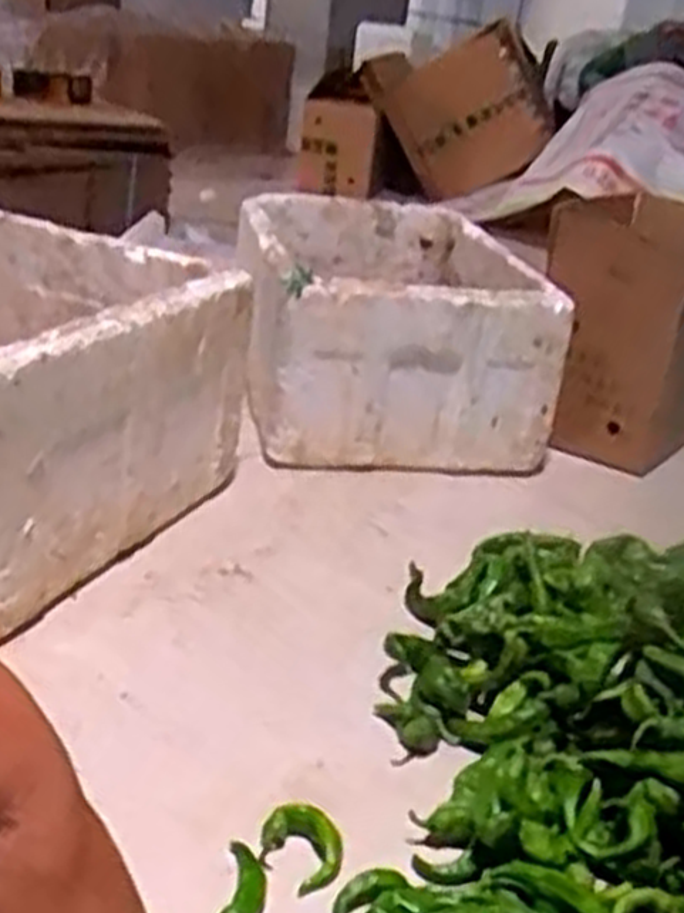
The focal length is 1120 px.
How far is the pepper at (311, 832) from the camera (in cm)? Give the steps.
Opposite edges: (269, 812), (334, 880)
Physical size ≈ 6.2 cm
Size in the image = √((334 - 269)² + (880 - 812)²) = 94 px
Distance from the camera = focal length · physical size / size in the image = 1120 · 6.2 / 94 = 73.9 cm
